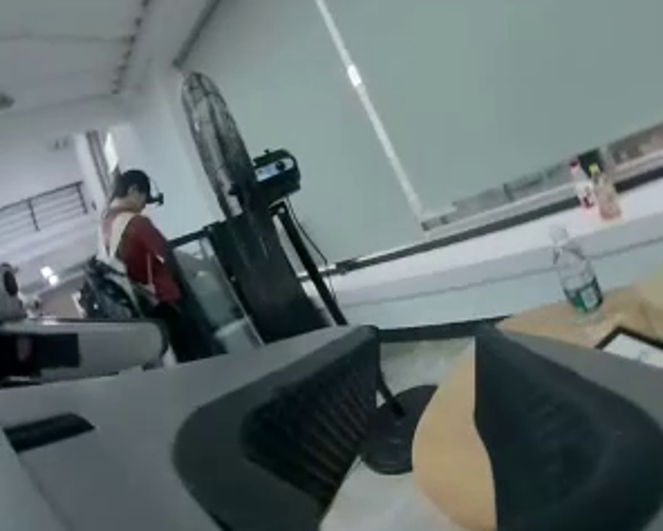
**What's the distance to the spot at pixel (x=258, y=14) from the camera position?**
1.88 m

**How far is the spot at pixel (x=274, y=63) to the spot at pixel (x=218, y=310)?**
1.56 m

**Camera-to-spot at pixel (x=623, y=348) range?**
0.48 m

